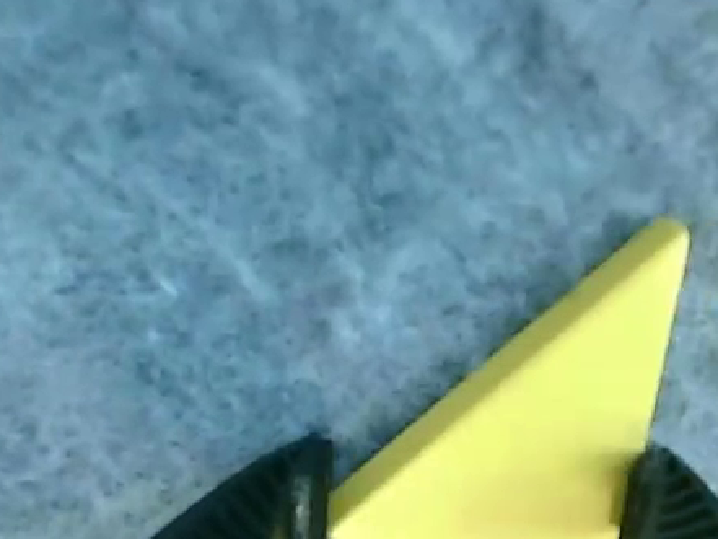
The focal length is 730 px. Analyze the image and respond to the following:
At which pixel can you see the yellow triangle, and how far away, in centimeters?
[533,490], 10.5 centimeters

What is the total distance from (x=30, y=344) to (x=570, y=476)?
7.8cm

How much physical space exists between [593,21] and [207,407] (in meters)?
0.074

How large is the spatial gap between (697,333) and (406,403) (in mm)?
45

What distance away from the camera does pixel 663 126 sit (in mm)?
99

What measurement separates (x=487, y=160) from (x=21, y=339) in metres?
0.068

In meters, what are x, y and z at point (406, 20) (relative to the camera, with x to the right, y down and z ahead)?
(0.006, -0.031, 0.093)

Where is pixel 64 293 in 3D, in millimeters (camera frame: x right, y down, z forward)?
(-39, 3, 101)

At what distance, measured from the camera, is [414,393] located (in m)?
0.109

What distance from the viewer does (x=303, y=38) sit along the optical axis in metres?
0.093

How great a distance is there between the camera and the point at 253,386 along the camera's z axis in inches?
4.20

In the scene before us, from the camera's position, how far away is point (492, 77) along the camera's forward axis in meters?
0.096

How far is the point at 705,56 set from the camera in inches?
3.80

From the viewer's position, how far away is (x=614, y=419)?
102 mm

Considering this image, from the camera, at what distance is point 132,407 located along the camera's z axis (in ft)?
0.348
